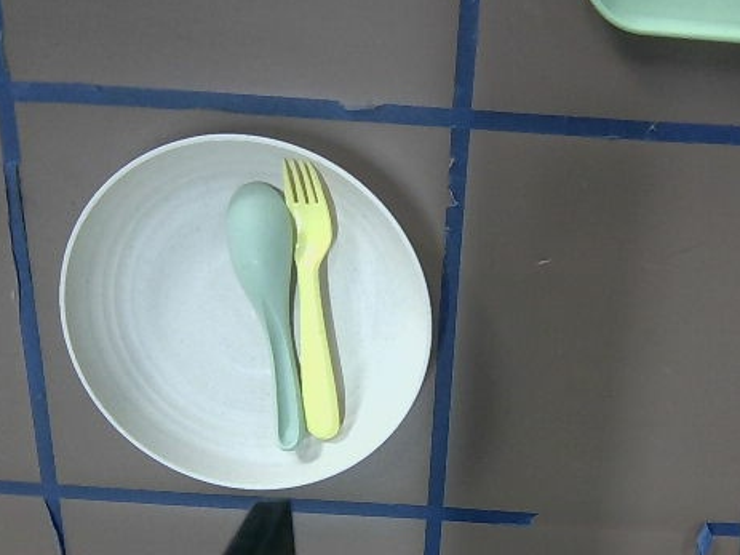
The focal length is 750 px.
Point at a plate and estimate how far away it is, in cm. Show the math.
Pixel: (163, 339)
Endpoints: (62, 270), (428, 354)
Size in the image = √((428 − 62)² + (354 − 270)²) = 376 px
Actual size ≈ 19.9 cm
Distance = focal length × actual size ÷ size in the image = 750 × 19.9 ÷ 376 = 39.7 cm
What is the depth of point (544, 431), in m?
0.447
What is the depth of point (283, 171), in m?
0.391
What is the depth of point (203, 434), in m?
0.438
